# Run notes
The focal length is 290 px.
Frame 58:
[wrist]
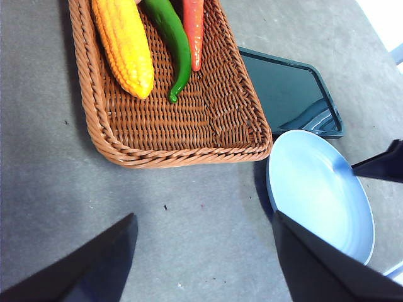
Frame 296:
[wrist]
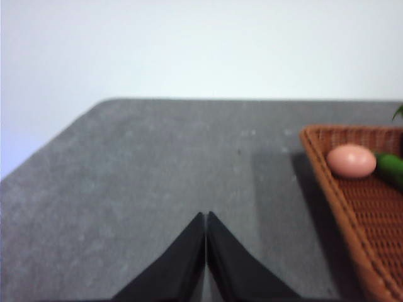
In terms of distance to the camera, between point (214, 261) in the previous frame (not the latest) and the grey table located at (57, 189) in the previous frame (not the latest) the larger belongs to point (214, 261) in the previous frame (not the latest).
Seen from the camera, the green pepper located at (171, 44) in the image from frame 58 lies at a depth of 36.2cm.
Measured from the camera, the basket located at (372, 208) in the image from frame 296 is 33.2cm away.
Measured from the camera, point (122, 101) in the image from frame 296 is 74.1cm away.
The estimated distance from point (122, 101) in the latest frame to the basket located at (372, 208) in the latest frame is 61.0cm.
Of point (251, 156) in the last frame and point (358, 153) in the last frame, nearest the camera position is point (358, 153) in the last frame.
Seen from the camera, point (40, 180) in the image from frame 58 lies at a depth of 23.7cm.
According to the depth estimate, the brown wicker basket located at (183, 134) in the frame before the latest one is 32.7cm from the camera.
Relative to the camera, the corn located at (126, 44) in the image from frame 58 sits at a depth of 28.3cm.
